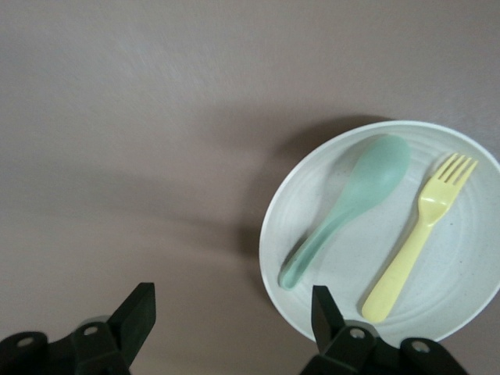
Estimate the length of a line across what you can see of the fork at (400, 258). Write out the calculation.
Actual size ≈ 14.4 cm
Opposite edges: (366, 318), (462, 155)
Size in pixels = √((462 − 366)² + (318 − 155)²) = 189 px
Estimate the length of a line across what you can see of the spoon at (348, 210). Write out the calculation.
Actual size ≈ 13.6 cm
Opposite edges: (290, 288), (402, 139)
Size in pixels = √((402 − 290)² + (288 − 139)²) = 186 px
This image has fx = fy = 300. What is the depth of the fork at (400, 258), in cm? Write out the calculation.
Distance from the camera = focal length × actual size / size in pixels = 300 × 14.4 / 189 = 22.9 cm
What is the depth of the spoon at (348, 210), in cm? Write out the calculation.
Distance from the camera = focal length × actual size / size in pixels = 300 × 13.6 / 186 = 21.9 cm
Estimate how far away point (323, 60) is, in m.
0.20
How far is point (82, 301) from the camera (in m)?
0.25
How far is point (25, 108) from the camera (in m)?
0.21
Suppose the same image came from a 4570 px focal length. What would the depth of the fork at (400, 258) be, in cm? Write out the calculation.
Distance from the camera = focal length × actual size / size in pixels = 4570 × 14.4 / 189 = 348.2 cm
